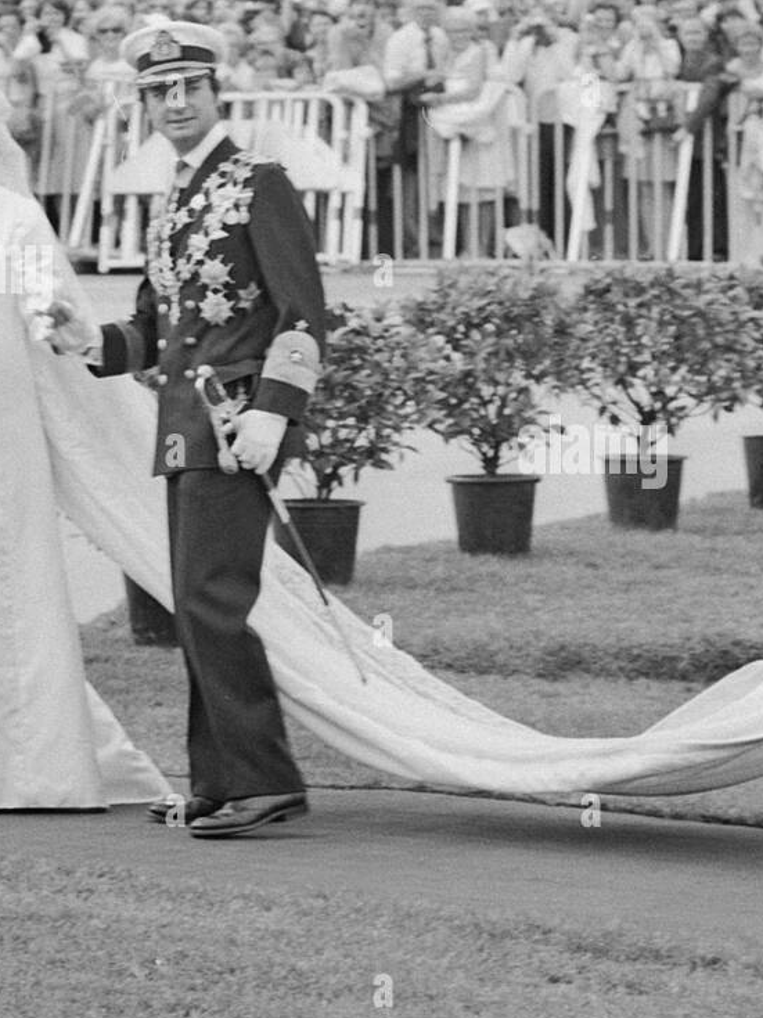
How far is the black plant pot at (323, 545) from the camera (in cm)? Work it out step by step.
Endpoints: (326, 498), (327, 584)
Real size ≈ 30.5 cm
Apparent size = √((327 − 326)² + (584 − 498)²) = 86 px
Focal length ≈ 3440 px
Distance = focal length × real size ÷ apparent size = 3440 × 30.5 ÷ 86 = 1220.0 cm
